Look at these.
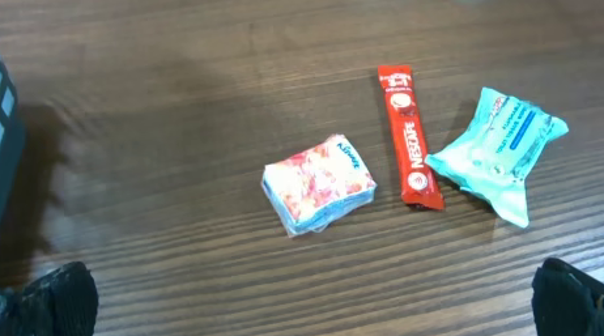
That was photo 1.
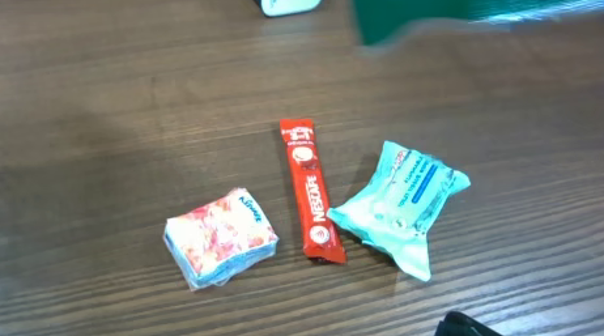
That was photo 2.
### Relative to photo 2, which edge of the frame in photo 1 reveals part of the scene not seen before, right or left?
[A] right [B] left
[B] left

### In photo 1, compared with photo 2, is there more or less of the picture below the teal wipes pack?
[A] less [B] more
[B] more

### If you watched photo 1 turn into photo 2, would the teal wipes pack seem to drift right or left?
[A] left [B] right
[A] left

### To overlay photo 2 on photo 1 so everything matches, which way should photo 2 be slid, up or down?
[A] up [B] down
[A] up

